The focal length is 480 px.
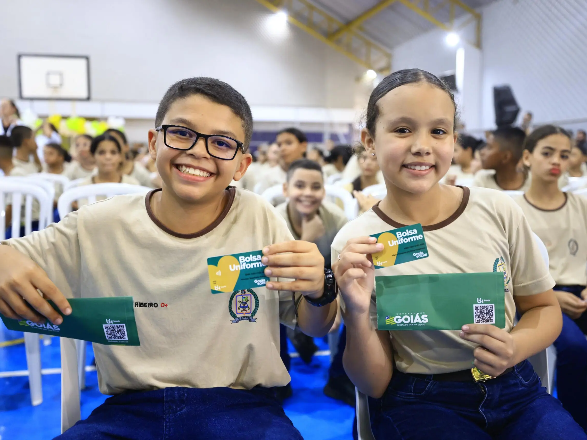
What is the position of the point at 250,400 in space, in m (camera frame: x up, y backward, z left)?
(-0.37, -1.00, 0.09)

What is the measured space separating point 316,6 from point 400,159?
13549mm

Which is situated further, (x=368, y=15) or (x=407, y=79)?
(x=368, y=15)

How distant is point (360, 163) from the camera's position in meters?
3.53

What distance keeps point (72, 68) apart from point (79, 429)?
493 inches

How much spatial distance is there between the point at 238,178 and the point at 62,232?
1.34ft

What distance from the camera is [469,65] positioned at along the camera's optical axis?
10303mm

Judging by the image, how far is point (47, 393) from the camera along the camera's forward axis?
7.25 feet

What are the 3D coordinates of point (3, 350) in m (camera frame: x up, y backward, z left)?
(-0.73, -2.72, 1.62)

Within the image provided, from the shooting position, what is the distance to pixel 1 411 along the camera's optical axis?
2.03 m

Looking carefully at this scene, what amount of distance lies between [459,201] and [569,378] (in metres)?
0.89

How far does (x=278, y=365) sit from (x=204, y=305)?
0.69ft

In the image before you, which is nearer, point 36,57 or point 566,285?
point 566,285

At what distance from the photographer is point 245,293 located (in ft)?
3.42

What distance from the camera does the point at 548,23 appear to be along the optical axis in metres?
7.79

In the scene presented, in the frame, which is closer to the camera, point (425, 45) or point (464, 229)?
point (464, 229)

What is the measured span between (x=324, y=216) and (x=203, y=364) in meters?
1.52

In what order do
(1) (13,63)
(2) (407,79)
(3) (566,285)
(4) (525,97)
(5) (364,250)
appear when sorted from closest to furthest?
(5) (364,250) → (2) (407,79) → (3) (566,285) → (4) (525,97) → (1) (13,63)

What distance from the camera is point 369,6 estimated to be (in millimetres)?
12297

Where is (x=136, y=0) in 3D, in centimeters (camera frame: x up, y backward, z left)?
(544, -1199, 389)

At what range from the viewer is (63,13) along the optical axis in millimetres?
11558

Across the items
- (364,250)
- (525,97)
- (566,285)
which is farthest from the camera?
(525,97)

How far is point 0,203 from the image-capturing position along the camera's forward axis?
238cm
